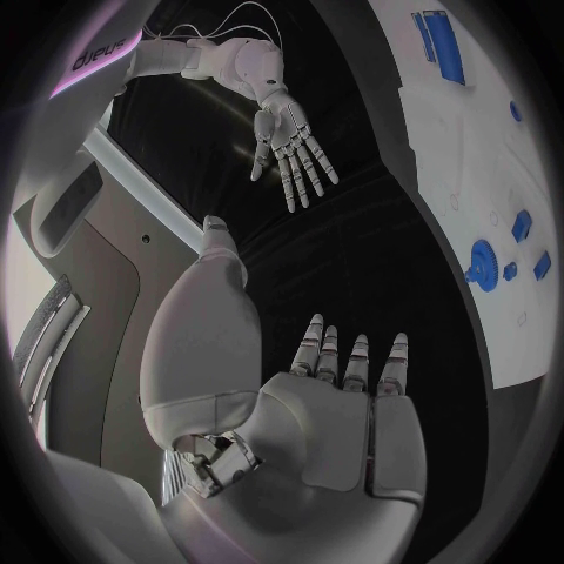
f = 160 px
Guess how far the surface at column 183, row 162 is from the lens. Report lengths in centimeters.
Roughly 96.3 cm.
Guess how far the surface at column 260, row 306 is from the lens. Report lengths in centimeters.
Roughly 103.8 cm.
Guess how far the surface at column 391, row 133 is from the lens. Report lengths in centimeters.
Roughly 28.5 cm.
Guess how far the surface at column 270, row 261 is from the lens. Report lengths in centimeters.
Roughly 113.1 cm.
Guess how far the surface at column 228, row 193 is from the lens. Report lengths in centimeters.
Roughly 115.4 cm.
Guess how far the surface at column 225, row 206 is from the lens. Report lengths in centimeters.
Roughly 126.3 cm.
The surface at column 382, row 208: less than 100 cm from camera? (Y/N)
Y
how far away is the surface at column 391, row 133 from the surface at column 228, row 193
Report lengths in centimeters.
Roughly 116.0 cm.
